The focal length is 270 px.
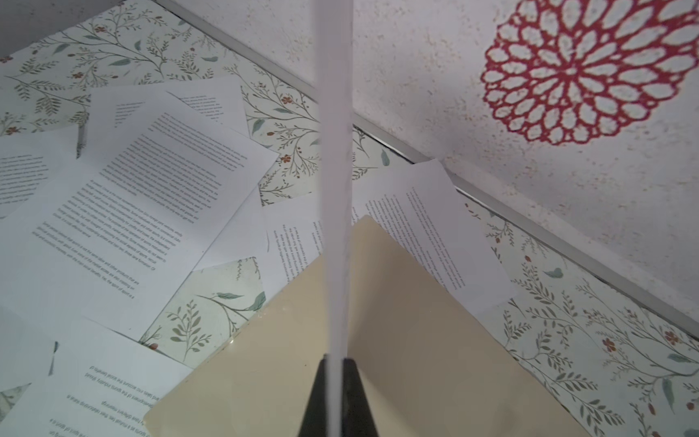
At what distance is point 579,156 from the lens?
1.129 feet

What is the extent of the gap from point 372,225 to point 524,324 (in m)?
0.216

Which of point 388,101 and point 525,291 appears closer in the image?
point 525,291

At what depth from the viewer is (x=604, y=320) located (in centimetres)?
35.8

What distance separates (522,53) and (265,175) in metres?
0.330

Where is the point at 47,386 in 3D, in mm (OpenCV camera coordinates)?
(-280, 146, 240)

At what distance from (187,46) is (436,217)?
0.491 meters

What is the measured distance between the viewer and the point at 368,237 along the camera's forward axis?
14.01 inches

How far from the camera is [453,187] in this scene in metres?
0.412

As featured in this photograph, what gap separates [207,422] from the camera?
24.8 centimetres

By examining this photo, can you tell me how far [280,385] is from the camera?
27.1 centimetres

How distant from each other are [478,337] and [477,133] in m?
0.254

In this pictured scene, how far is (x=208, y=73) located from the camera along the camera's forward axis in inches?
17.25

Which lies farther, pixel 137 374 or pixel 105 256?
pixel 105 256

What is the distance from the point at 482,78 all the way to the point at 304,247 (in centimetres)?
29.3

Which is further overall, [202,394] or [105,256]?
[105,256]

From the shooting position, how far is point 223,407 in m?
0.255

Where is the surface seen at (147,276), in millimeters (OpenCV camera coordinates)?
(-226, 60, 294)

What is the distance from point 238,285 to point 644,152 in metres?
0.464

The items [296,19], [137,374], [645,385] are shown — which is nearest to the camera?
[137,374]

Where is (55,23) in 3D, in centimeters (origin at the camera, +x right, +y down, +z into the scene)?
(-53.6, -33.2, 47.5)

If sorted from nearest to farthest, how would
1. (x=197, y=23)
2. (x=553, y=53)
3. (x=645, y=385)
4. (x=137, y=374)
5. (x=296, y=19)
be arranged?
(x=137, y=374) < (x=553, y=53) < (x=645, y=385) < (x=296, y=19) < (x=197, y=23)

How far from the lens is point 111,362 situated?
255 millimetres
